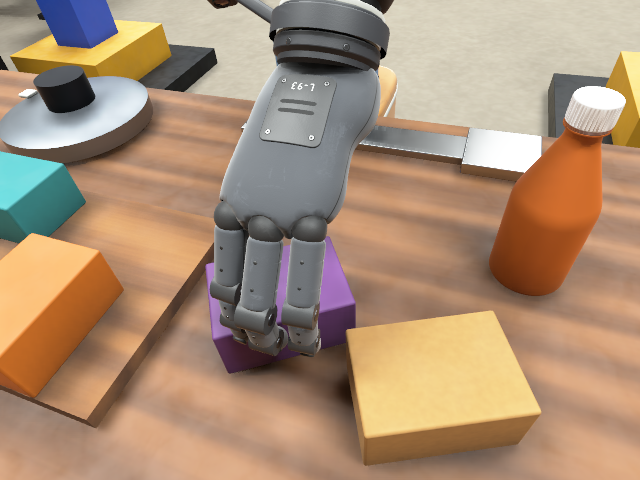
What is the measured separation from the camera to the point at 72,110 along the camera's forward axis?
54.4 centimetres

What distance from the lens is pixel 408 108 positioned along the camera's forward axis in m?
2.085

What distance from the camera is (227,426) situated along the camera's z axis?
0.291m

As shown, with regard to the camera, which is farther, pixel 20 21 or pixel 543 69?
pixel 20 21

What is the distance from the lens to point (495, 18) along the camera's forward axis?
281.8 centimetres

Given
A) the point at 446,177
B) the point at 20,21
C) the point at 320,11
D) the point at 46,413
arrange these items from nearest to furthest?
the point at 320,11 < the point at 46,413 < the point at 446,177 < the point at 20,21

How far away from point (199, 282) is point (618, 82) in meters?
1.990

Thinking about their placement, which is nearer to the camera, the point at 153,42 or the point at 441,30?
the point at 153,42

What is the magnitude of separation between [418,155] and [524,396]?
305 millimetres

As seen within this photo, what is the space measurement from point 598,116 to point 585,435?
198mm

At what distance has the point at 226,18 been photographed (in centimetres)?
314.9

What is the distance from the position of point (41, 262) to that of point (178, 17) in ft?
11.423

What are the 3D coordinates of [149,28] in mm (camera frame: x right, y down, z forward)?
(-928, -1151, 2323)

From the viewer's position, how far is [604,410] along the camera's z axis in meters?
0.282

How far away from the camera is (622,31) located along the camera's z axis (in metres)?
2.550

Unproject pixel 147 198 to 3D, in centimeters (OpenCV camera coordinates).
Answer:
(-19.0, -4.6, 47.0)

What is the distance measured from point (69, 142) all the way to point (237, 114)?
8.21 inches

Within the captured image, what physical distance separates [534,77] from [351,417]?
242.3cm

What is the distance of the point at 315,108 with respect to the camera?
217mm

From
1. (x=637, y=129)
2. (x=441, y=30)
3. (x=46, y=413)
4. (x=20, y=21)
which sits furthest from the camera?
(x=20, y=21)

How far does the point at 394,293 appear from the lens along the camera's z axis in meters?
0.359

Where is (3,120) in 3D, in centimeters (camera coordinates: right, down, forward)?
(-41.1, -15.5, 55.5)

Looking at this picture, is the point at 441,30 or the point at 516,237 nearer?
the point at 516,237
